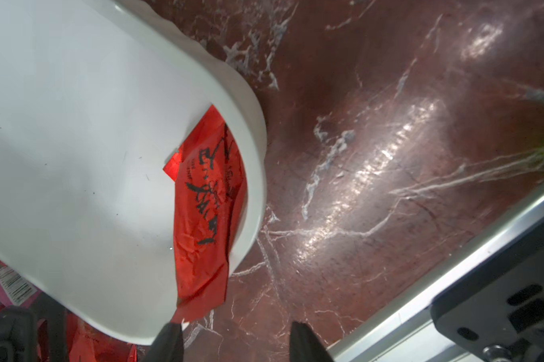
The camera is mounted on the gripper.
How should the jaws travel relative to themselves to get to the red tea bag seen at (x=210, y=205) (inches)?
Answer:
0.5 inches left / 1.0 inches up / 1.6 inches forward.
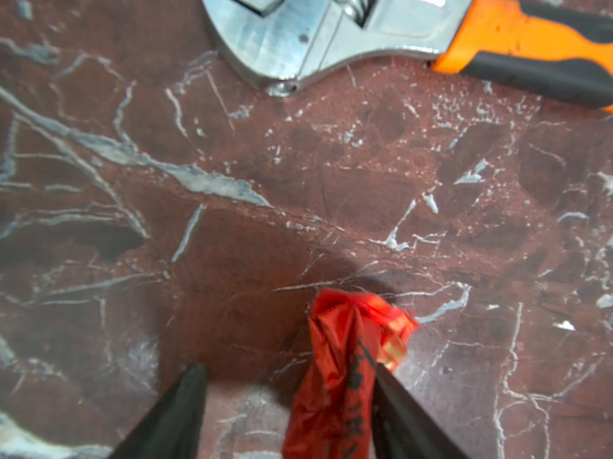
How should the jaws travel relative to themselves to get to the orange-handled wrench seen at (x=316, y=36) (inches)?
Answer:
0.4 inches right / 4.0 inches up / 1.3 inches forward.
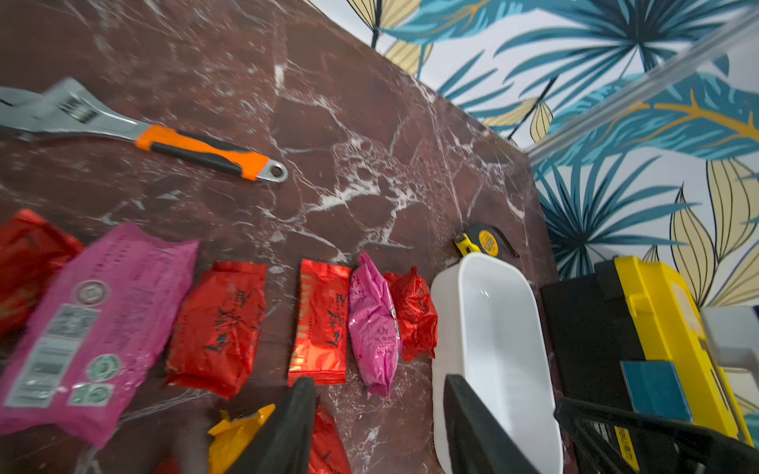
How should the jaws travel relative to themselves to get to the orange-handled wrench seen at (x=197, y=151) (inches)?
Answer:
6.4 inches left / 1.7 inches up / 7.2 inches forward.
